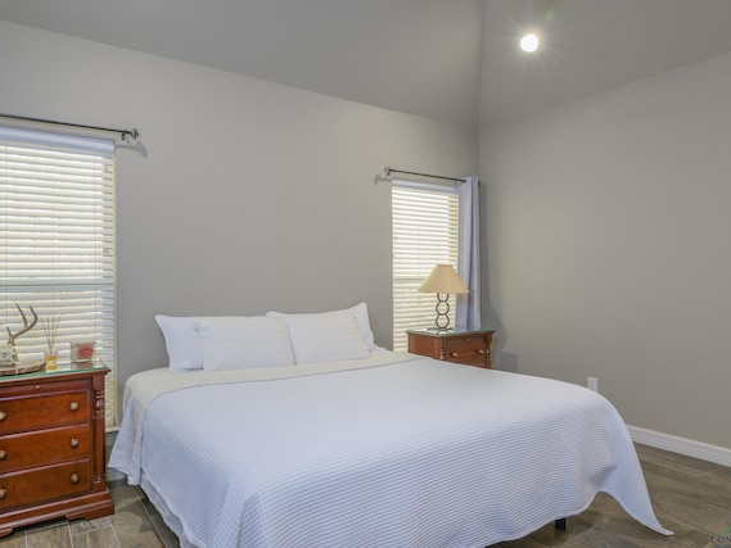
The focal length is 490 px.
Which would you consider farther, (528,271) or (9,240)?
(528,271)

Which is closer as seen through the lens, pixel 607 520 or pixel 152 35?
pixel 607 520

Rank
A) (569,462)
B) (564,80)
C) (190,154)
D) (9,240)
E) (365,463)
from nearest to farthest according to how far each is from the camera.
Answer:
1. (365,463)
2. (569,462)
3. (9,240)
4. (190,154)
5. (564,80)

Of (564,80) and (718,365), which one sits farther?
(564,80)

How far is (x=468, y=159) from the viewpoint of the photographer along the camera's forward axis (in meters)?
4.81

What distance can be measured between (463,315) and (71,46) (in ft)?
11.8

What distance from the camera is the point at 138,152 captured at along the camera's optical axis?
3034mm

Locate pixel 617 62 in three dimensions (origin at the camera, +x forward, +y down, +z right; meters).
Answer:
(3.63, -1.57, 1.86)

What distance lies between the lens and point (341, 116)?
12.9 feet

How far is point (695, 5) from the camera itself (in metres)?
3.09

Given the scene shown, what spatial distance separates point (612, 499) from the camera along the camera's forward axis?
8.80 feet

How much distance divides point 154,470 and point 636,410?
3354 millimetres

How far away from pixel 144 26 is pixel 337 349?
2.33 m

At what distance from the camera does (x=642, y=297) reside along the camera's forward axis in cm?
365

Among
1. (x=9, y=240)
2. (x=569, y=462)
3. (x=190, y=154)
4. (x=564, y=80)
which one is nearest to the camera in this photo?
(x=569, y=462)

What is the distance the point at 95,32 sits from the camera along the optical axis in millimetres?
2856

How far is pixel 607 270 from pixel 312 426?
3.02 meters

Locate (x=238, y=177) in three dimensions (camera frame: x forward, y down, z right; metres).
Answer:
(3.41, -0.68, -0.89)

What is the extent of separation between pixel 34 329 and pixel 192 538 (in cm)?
182

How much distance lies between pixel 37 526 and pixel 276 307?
72.3 inches

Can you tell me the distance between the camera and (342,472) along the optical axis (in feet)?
4.82

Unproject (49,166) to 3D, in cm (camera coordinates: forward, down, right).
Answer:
(279, -62, -182)

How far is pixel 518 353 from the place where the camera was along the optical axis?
4549 millimetres
